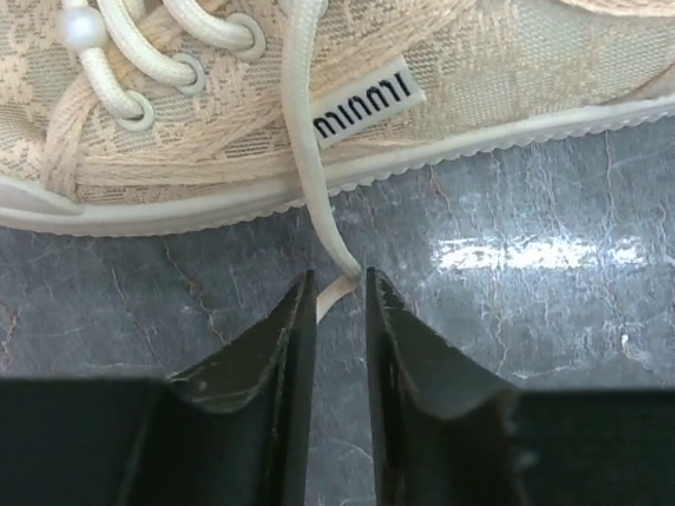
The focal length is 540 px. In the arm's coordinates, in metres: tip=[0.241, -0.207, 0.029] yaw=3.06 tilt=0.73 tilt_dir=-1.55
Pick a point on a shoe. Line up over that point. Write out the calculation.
Shoe: at (306, 42)
Spot straight below the gripper: (346, 270)
Gap right in the image ≈ -0.001 m
Gap up in the image ≈ 0.057 m
Image right, in the arm's axes = (cos(yaw), sin(yaw)) = (cos(3.06), sin(3.06)) = (-0.997, 0.082)
Image up, in the arm's axes = (-sin(yaw), cos(yaw)) = (-0.082, -0.997)
Move = gap right * image right + gap up * image up = -0.001 * (-0.997, 0.082) + 0.057 * (-0.082, -0.997) = (-0.004, -0.057) m
New position = tip + move = (0.241, -0.207) + (-0.004, -0.057) = (0.237, -0.264) m
Distance to move = sqrt((-0.004)^2 + (-0.057)^2) = 0.057 m
Lined up before the move (within 0.02 m)? 0.057 >= 0.02, so no
